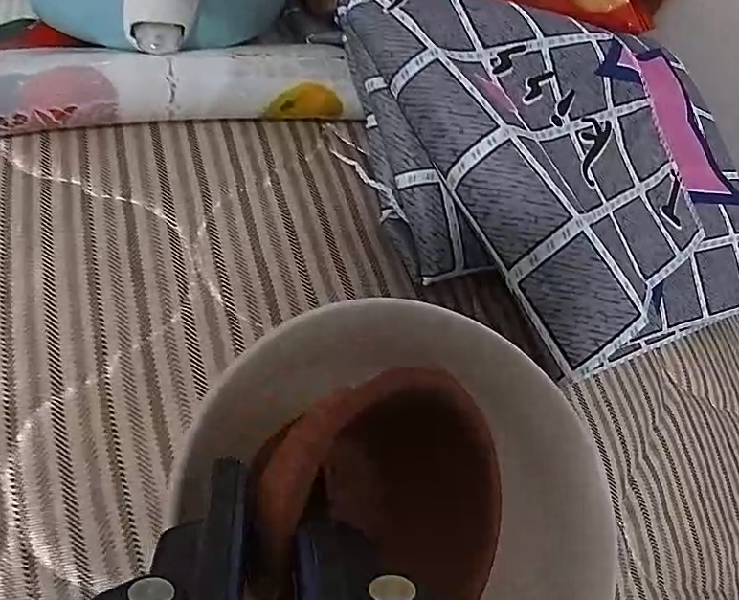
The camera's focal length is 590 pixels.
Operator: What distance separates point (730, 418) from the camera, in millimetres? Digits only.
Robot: 298
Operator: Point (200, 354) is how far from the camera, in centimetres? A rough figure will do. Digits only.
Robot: 19
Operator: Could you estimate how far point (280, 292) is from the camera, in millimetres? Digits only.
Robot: 217
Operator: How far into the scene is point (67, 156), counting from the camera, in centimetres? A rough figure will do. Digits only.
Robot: 21
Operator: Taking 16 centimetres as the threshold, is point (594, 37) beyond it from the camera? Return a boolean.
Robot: True
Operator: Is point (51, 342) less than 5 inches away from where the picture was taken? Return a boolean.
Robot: False
